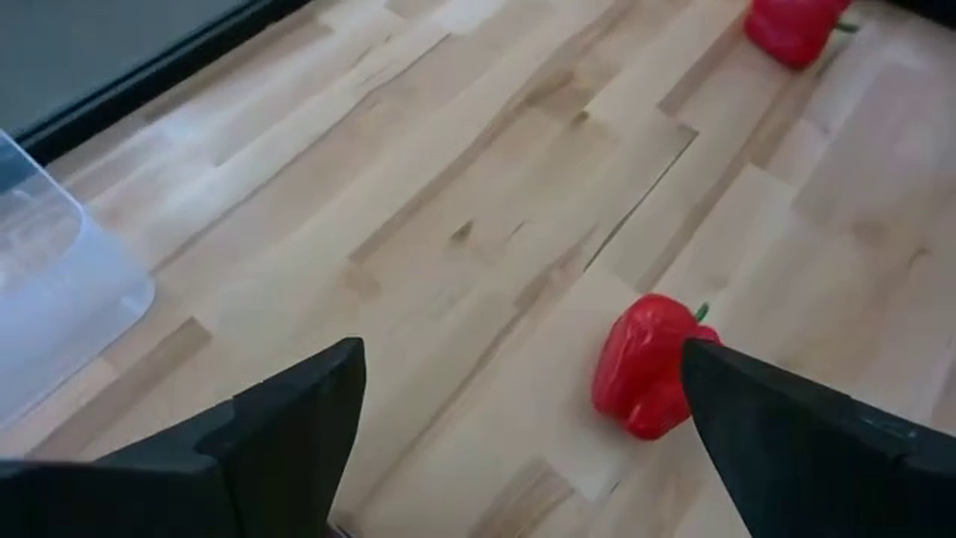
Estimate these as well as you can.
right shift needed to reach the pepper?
yes

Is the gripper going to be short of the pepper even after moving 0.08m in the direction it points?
yes

